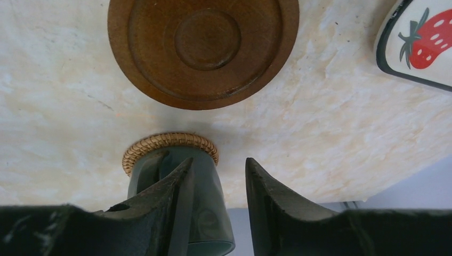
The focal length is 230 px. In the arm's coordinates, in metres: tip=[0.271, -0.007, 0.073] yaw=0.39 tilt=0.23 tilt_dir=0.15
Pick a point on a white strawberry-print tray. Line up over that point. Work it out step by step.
White strawberry-print tray: at (413, 45)
Going straight down, the gripper lands at: (207, 107)
Offset right in the picture ≈ 0.164 m
Offset up in the picture ≈ 0.031 m
Picture right, in the arm's axes = (cos(yaw), sin(yaw)) = (cos(0.39), sin(0.39)) = (0.925, 0.380)
Picture up, in the arm's axes = (-sin(yaw), cos(yaw)) = (-0.380, 0.925)
Move = offset right · picture right + offset up · picture up = 0.164 · (0.925, 0.380) + 0.031 · (-0.380, 0.925) = (0.140, 0.091) m
Target = tip + move = (0.271, -0.007) + (0.140, 0.091) = (0.411, 0.084) m
Length of the move = √(0.140² + 0.091²) = 0.167 m
Lined up before the move (within 0.02 m)? 0.167 ≥ 0.02, so no
